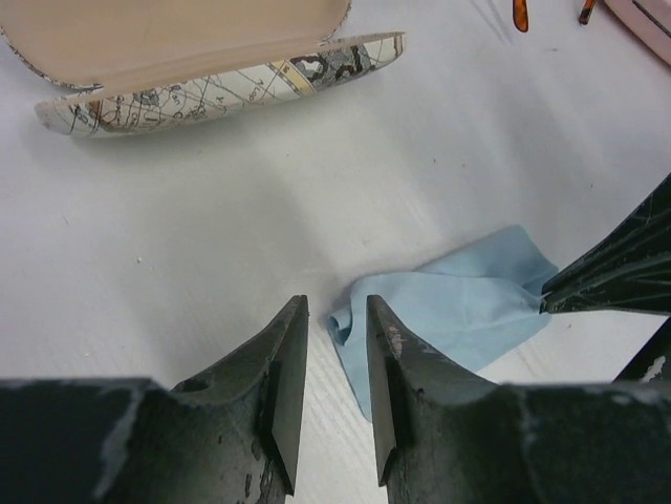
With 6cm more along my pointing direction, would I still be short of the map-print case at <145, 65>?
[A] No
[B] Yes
[B] Yes

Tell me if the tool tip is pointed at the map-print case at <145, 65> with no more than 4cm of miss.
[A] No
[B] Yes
[A] No

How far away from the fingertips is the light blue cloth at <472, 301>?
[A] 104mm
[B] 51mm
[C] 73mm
[A] 104mm

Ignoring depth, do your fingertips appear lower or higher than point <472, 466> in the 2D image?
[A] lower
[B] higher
[B] higher

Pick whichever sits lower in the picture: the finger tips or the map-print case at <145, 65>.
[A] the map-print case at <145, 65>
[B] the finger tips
[B] the finger tips

